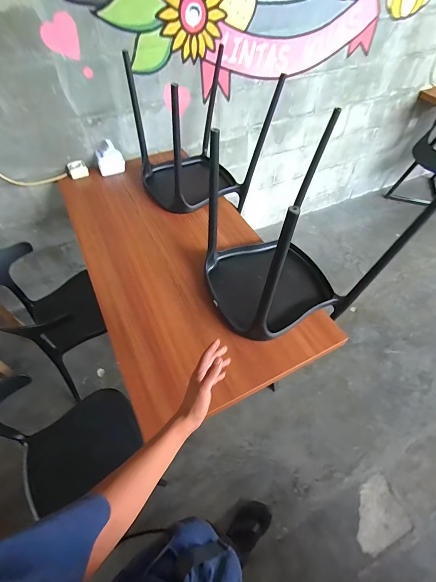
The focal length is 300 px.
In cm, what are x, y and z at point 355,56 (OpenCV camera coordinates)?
(73.6, -125.0, 158.3)

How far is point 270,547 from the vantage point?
1.141 meters

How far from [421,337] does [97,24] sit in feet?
6.819

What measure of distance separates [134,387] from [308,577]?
1.021m

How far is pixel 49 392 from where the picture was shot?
4.542 ft

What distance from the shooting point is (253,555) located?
3.690 feet

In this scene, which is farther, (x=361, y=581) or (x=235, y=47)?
(x=235, y=47)

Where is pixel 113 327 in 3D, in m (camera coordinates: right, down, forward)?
(-0.308, 0.108, 0.873)

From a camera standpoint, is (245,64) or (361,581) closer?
(361,581)

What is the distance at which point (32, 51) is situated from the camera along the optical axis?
100.1cm

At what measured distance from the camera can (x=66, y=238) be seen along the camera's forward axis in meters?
1.671

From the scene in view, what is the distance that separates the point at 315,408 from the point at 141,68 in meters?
1.685

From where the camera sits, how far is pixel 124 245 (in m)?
1.074

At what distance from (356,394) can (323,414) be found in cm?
20.2

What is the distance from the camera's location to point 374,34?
154.1 centimetres

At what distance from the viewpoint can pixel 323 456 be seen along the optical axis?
1.348 meters

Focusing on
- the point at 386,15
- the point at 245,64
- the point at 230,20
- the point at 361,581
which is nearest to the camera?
the point at 361,581

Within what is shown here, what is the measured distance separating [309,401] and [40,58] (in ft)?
5.841

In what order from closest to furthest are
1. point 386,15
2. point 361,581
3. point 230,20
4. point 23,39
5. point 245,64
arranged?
point 23,39 < point 361,581 < point 230,20 < point 245,64 < point 386,15

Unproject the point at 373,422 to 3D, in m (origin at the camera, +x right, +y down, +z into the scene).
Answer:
(0.744, 0.629, 1.418)

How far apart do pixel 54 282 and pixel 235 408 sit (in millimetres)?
1257

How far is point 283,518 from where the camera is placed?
3.929 ft
